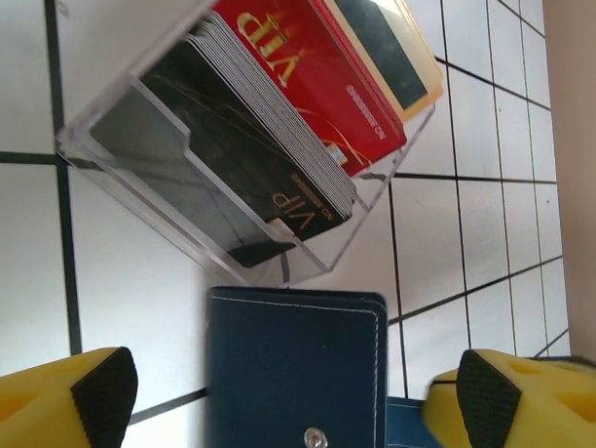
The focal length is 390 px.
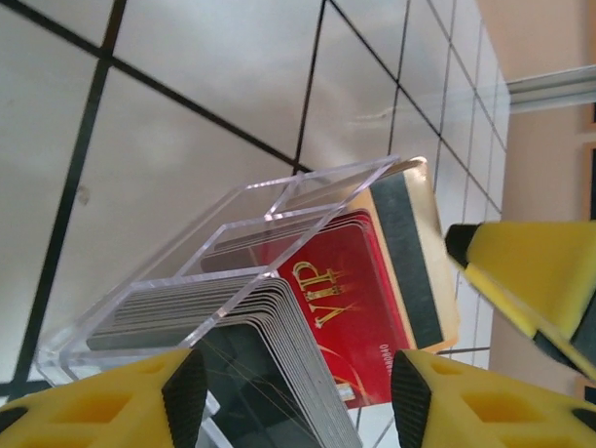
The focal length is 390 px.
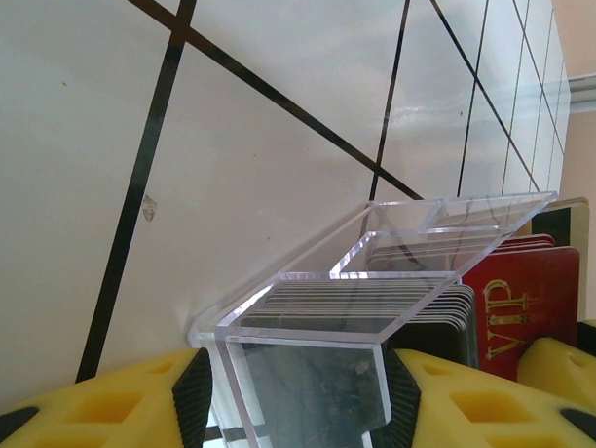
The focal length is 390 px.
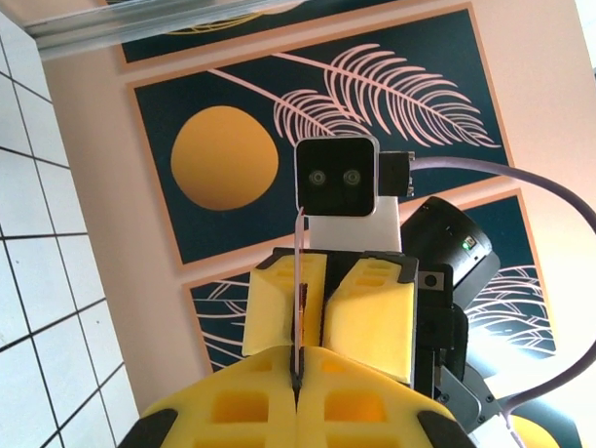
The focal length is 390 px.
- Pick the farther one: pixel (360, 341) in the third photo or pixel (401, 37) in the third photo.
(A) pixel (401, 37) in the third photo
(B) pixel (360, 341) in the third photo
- A
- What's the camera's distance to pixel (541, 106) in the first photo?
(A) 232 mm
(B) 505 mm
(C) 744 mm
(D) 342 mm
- B
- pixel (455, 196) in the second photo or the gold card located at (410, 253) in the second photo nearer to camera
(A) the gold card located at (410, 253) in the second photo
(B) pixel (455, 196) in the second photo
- A
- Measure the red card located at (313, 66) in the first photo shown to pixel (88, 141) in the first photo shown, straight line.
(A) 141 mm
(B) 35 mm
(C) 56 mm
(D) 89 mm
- D
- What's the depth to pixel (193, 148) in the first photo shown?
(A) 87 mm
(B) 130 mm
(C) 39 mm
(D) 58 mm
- B
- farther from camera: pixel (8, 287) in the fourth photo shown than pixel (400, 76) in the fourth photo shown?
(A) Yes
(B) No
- B
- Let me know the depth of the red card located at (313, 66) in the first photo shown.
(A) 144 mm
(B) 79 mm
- A
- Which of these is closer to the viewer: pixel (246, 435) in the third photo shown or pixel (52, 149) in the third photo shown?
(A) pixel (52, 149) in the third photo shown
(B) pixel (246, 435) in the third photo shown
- A
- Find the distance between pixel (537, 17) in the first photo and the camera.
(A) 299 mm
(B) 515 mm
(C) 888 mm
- B
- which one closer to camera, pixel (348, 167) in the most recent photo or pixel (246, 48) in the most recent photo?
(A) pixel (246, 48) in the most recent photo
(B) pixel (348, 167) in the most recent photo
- B
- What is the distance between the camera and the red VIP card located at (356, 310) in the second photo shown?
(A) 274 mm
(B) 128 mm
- B
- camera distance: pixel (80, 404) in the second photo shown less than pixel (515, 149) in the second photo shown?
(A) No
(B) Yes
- B
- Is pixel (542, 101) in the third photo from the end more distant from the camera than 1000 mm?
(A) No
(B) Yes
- A
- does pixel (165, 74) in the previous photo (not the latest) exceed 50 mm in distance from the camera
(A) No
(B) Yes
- B
